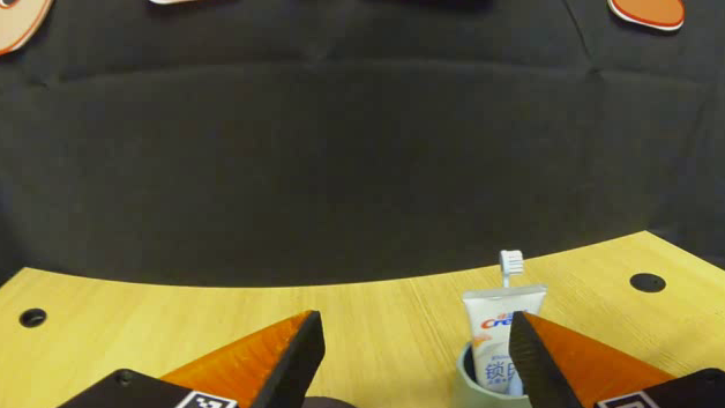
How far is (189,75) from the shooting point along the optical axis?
342 mm

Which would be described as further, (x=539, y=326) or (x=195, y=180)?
(x=195, y=180)

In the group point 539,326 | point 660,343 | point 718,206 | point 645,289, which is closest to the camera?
point 539,326

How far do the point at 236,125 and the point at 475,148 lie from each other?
277 millimetres

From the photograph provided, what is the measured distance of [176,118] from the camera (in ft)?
1.191

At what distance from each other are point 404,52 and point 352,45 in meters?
0.056

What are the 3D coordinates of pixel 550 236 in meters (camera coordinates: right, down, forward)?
(0.284, 0.064, 0.515)

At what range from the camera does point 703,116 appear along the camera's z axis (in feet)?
1.449

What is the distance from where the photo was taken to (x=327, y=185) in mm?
423

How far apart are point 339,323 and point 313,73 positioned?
33.3 centimetres

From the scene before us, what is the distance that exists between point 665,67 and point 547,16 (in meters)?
0.251

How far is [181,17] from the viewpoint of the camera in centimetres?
30.9

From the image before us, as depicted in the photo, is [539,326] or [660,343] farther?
[660,343]

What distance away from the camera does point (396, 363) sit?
1.245ft

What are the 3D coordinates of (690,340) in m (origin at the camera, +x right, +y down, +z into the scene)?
(0.404, 0.228, 0.305)

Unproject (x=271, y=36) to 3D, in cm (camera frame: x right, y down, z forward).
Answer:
(-9.8, -18.8, 33.3)

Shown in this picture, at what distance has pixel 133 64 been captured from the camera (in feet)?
1.067

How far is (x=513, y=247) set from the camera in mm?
513

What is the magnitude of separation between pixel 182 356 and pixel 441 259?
1.218ft

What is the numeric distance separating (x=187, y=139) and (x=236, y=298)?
0.252 m

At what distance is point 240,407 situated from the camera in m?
0.084

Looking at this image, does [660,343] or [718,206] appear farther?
[718,206]

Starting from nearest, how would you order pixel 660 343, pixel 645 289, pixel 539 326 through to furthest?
pixel 539 326
pixel 660 343
pixel 645 289
